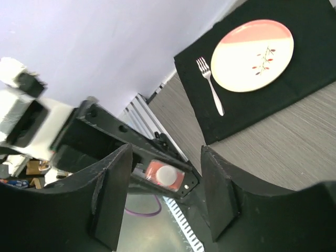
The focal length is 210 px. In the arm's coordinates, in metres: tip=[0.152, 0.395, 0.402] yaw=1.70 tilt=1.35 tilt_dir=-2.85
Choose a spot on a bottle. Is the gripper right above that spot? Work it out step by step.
Bottle: at (166, 175)
Where the gripper would land: (270, 194)
Error right in the image: about -0.029 m
Error up in the image: about -0.009 m, ignoring height (the point only appears above the landing spot because of the viewpoint)
Image right, in the arm's axes = (cos(yaw), sin(yaw)) = (cos(1.70), sin(1.70)) = (-0.129, 0.992)
Image up, in the arm's axes = (-sin(yaw), cos(yaw)) = (-0.992, -0.129)
Move = error right * image right + error up * image up = -0.029 * (-0.129, 0.992) + (-0.009) * (-0.992, -0.129) = (0.013, -0.028) m
New position = tip + move = (0.152, 0.395) + (0.013, -0.028) = (0.165, 0.367) m
Length of the move = sqrt(0.013^2 + (-0.028)^2) = 0.031 m
Lined up (within 0.02 m)? 0.031 >= 0.02, so no
